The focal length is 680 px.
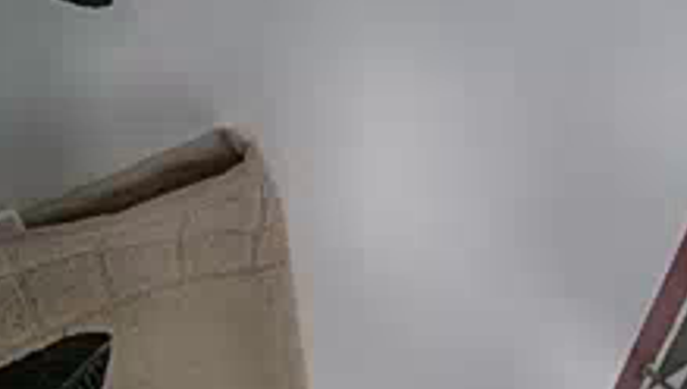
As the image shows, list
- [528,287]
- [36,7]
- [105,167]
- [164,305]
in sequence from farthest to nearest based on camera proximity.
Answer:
[528,287], [164,305], [105,167], [36,7]

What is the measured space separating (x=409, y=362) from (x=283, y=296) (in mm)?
150

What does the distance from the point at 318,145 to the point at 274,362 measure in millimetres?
130

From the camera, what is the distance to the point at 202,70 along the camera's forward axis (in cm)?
25.7

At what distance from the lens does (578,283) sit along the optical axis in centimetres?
54.7

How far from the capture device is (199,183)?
27.4 cm

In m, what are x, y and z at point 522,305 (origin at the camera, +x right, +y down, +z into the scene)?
(0.135, 0.084, 0.510)

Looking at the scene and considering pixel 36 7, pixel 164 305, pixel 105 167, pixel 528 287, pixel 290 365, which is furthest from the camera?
pixel 528 287

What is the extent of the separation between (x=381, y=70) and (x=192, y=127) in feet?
0.294

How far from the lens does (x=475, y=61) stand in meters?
0.336

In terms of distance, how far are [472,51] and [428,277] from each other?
150mm

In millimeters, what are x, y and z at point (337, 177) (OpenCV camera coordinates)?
(-2, -9, 328)

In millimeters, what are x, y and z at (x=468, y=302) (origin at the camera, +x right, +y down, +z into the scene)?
(86, 74, 463)

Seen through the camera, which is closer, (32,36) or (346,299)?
(32,36)

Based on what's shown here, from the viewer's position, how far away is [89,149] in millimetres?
248

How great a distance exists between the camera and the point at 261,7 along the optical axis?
256 millimetres

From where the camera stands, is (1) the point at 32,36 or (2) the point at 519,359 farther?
(2) the point at 519,359

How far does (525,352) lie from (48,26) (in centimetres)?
46.0

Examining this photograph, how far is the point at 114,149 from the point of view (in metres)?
0.254

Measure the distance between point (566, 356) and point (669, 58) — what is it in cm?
29.9

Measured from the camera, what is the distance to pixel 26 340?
0.895ft

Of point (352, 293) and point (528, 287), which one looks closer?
point (352, 293)

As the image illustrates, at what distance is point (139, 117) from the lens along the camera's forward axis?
0.252 m
